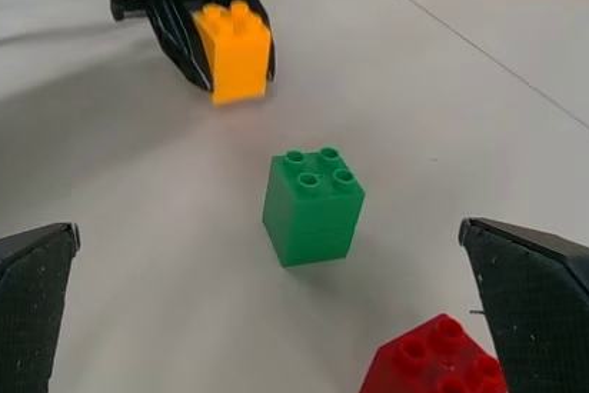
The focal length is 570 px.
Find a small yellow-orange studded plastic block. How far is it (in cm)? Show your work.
Position in the image: (233, 35)
Opposite edges: (228, 9), (248, 98)
Span in pixels = √((248 - 228)² + (98 - 9)²) = 91 px
Physical span ≈ 5.1 cm
Depth = focal length · physical span / span in pixels = 570 · 5.1 / 91 = 31.9 cm
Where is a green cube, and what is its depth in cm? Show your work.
Position in the image: (313, 203)
Opposite edges: (309, 153), (318, 260)
Span in pixels = √((318 - 309)² + (260 - 153)²) = 107 px
Physical span ≈ 4.6 cm
Depth = focal length · physical span / span in pixels = 570 · 4.6 / 107 = 24.5 cm
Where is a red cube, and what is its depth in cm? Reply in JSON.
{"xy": [433, 389], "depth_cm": 16.0}
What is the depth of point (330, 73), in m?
0.379
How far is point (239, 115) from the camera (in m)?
0.328
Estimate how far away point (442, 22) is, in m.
0.479
